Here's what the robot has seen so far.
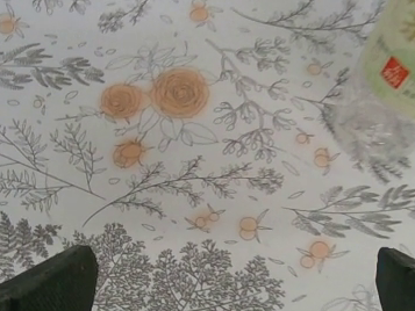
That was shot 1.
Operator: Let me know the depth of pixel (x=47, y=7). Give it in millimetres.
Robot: Roughly 351 millimetres.
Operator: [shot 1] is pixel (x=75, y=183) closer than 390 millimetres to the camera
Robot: Yes.
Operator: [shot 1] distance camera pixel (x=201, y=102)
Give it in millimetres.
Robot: Roughly 321 millimetres.
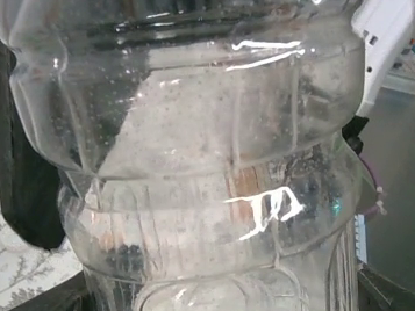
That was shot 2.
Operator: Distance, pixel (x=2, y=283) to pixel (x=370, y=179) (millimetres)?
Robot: Roughly 460 millimetres.
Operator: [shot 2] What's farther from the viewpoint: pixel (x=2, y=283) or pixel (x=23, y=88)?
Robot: Pixel (x=2, y=283).
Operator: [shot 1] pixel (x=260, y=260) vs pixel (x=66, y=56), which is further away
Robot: Pixel (x=66, y=56).
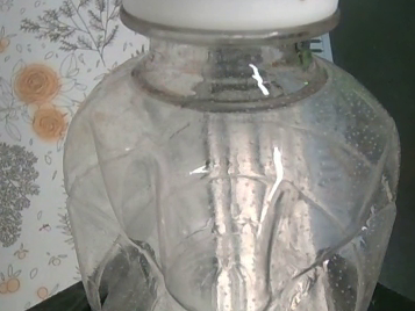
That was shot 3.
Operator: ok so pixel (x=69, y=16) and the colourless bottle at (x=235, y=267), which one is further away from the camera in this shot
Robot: Pixel (x=69, y=16).
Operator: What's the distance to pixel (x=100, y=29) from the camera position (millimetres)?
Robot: Roughly 449 millimetres.
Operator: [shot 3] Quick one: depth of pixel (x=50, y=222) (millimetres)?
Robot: Roughly 382 millimetres.
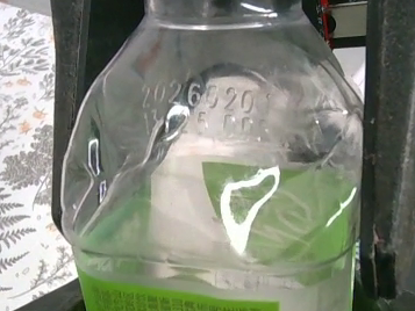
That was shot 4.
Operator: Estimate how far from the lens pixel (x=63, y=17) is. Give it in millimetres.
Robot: Roughly 104 millimetres.
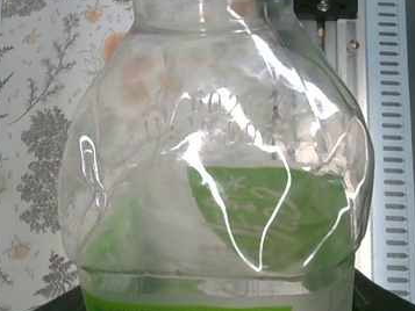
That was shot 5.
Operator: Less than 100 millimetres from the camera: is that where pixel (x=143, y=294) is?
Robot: Yes.
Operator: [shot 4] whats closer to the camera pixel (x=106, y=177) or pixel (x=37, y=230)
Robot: Pixel (x=106, y=177).
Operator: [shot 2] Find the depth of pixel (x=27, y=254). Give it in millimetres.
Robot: Roughly 464 millimetres.
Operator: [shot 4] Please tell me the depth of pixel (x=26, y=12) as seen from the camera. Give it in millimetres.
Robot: Roughly 775 millimetres.
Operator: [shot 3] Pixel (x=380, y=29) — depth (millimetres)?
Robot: Roughly 474 millimetres.
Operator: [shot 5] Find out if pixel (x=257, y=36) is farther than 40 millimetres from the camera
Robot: Yes.
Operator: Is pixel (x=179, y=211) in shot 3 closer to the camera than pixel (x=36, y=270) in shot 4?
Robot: Yes.
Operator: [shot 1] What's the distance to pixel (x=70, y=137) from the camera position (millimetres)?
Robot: Roughly 313 millimetres.
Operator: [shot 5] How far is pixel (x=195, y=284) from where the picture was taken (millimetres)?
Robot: Roughly 67 millimetres.
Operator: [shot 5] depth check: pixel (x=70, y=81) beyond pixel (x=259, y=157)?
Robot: Yes.
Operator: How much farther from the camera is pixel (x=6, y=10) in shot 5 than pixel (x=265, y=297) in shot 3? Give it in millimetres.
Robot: 418 millimetres.
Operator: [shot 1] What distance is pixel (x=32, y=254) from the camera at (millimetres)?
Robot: Roughly 285 millimetres.
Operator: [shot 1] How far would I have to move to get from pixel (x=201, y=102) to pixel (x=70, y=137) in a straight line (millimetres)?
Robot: Roughly 92 millimetres.
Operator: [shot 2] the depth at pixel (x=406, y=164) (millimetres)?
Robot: Roughly 636 millimetres.
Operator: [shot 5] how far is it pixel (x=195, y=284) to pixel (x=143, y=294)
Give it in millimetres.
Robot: Roughly 9 millimetres.
